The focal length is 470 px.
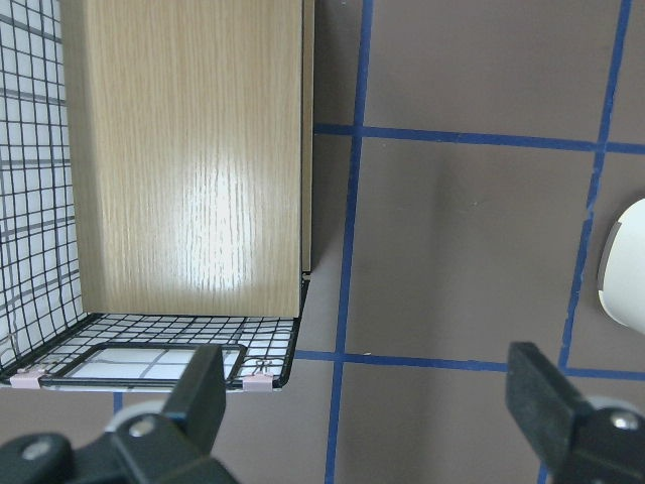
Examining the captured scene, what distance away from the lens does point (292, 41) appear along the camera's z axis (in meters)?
0.418

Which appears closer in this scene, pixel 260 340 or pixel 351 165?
pixel 260 340

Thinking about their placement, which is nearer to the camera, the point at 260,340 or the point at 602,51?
the point at 260,340

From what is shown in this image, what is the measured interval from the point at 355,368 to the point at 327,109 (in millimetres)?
267

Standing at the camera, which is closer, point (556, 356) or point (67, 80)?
point (67, 80)

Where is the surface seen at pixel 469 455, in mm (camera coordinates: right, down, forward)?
(152, 230, 499)

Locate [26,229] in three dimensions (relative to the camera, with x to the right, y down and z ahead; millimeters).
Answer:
(-243, -10, 377)

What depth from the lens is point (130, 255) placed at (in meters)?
0.410

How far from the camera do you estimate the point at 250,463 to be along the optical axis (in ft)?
1.642

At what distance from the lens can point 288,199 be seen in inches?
17.28

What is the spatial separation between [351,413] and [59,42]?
1.462ft

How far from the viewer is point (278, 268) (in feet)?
1.468

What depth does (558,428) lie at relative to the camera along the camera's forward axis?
11.0 cm

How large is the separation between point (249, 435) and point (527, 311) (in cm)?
32.0

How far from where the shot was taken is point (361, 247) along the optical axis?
1.555ft

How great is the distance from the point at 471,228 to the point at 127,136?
1.091 ft

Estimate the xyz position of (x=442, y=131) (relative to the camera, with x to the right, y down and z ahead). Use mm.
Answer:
(115, -109, 462)

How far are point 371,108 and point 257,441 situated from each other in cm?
36.6

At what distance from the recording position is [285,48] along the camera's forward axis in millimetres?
422

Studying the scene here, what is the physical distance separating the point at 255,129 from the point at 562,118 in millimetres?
301

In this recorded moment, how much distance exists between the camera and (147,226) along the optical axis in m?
0.409
